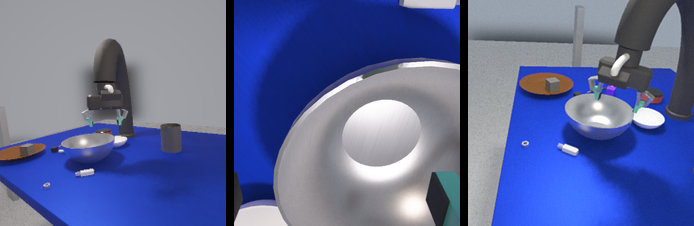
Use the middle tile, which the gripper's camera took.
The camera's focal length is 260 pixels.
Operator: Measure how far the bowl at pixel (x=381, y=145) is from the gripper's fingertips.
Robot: 16 cm
